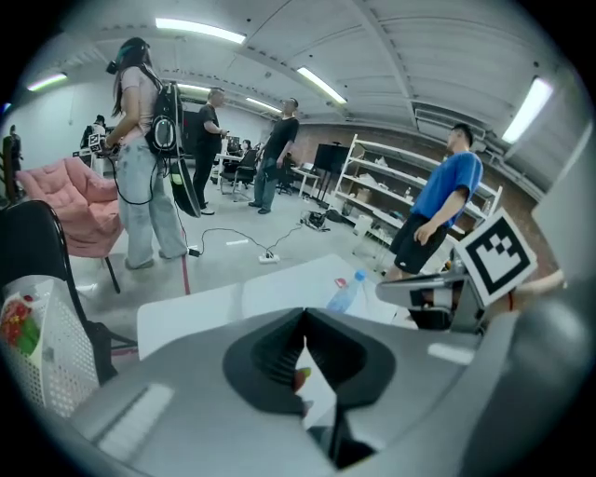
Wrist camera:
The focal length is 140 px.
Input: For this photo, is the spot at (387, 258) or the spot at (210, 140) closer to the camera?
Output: the spot at (210, 140)
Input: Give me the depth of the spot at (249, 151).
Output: 2.49 m
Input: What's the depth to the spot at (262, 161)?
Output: 1.94 m
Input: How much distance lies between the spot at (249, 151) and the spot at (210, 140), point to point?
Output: 1.32 m
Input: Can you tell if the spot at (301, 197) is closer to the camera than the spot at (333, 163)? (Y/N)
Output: N
